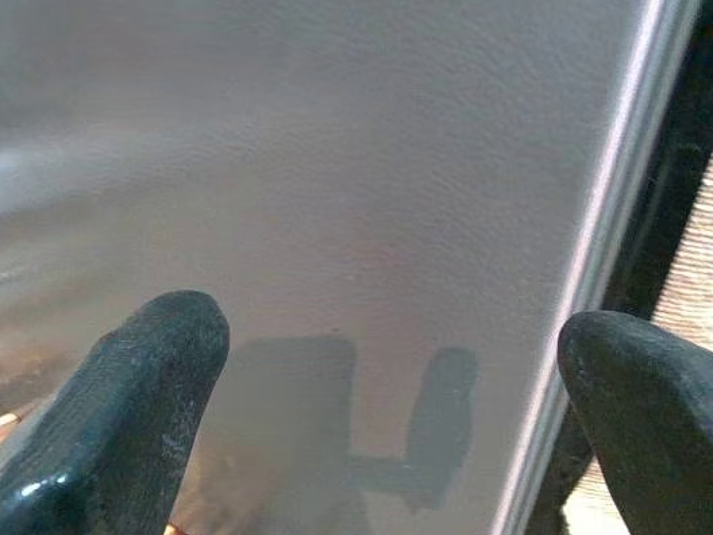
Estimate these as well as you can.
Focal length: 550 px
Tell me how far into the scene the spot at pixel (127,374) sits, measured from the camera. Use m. 0.067 m
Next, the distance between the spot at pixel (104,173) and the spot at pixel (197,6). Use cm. 9.7 cm
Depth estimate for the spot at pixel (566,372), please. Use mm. 101 mm
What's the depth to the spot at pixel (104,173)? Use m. 0.250 m
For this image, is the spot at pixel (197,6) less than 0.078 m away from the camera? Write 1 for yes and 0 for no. 0
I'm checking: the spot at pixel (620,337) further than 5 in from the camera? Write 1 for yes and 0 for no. 0
